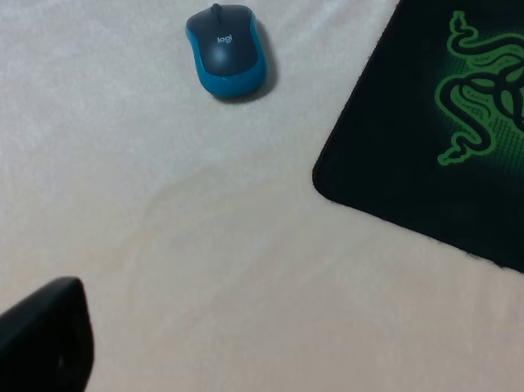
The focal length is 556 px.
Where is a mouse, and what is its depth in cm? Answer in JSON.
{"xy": [228, 50], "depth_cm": 41.3}
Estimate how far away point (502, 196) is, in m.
0.38
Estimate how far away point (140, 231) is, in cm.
37.7
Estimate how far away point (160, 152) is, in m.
0.41
